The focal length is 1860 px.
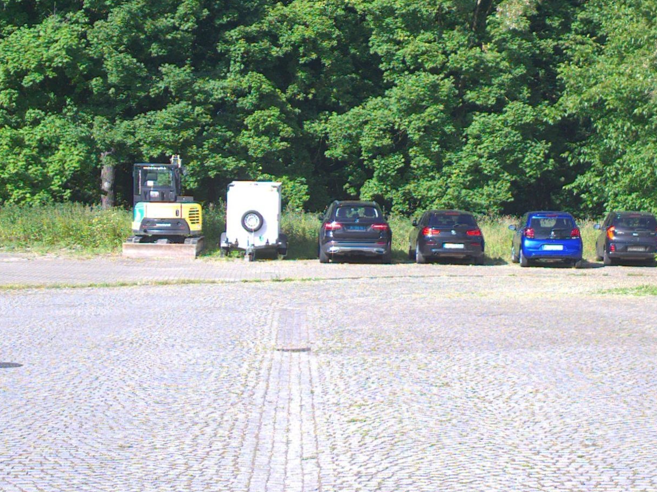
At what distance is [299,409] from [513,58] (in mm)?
47060

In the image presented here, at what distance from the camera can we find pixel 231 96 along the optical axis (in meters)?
60.1

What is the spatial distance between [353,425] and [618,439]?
2.18 meters

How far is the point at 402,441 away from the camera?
12.5m

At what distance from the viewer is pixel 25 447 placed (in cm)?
1179

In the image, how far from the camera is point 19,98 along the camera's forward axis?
6016 centimetres

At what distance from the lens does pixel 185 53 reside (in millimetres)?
61677

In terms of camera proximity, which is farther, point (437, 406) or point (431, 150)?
point (431, 150)

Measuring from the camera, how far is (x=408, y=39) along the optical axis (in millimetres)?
62066

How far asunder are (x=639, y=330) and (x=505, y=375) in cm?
653

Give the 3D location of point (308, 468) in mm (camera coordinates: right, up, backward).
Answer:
(-122, -1351, -11359)

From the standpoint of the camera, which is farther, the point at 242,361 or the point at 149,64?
the point at 149,64

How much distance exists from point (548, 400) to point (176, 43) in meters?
46.4

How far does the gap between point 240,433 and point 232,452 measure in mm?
992

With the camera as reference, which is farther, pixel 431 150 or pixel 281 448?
pixel 431 150

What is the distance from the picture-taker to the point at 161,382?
1634 cm

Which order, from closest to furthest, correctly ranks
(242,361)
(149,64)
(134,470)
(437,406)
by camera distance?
(134,470), (437,406), (242,361), (149,64)

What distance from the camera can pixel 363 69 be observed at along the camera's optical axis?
63022 mm

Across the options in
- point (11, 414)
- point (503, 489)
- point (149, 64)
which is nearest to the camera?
point (503, 489)

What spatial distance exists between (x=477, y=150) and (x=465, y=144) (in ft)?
1.48

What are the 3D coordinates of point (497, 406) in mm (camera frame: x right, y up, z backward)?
(1326, -1251, -14595)

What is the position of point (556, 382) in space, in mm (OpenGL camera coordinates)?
(2030, -1210, -16548)

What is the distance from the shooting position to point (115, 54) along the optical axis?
198ft
